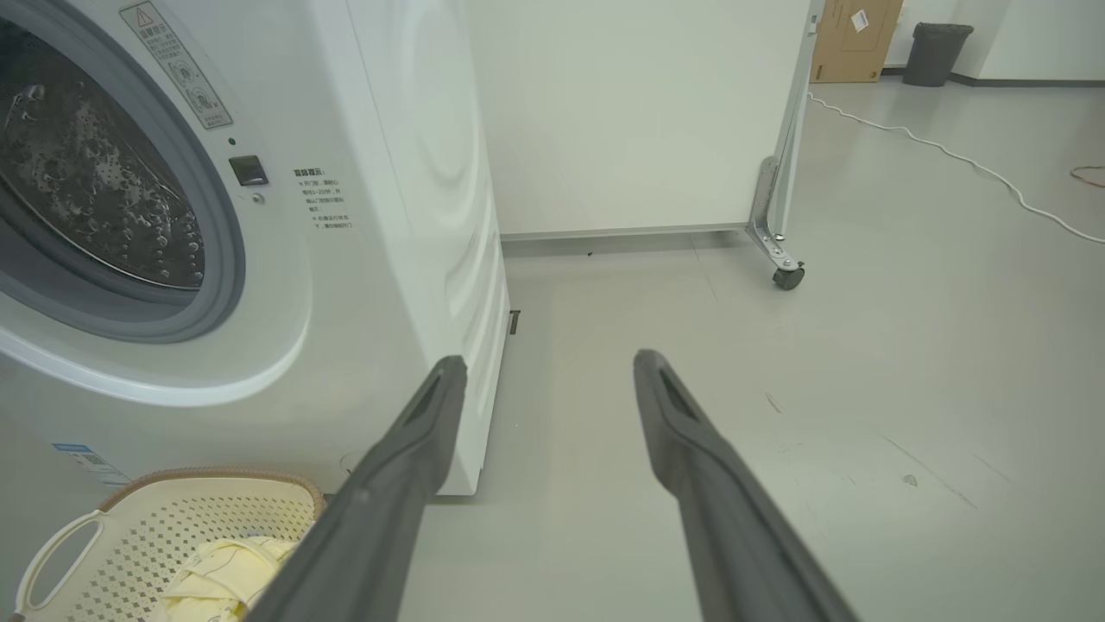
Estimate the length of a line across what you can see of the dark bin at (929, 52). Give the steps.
Physical size ≈ 23.4 cm
Edges: (911, 48), (956, 59)
Size in the image = √((956 − 911)² + (59 − 48)²) = 46 px
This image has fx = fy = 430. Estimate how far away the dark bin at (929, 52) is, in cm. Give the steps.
Distance from the camera = focal length × physical size ÷ size in the image = 430 × 23.4 ÷ 46 = 218.7 cm
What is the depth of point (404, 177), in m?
0.356
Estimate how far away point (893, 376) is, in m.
0.688
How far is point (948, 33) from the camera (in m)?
2.131
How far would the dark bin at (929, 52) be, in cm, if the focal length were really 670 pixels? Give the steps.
Distance from the camera = focal length × physical size ÷ size in the image = 670 × 23.4 ÷ 46 = 340.8 cm
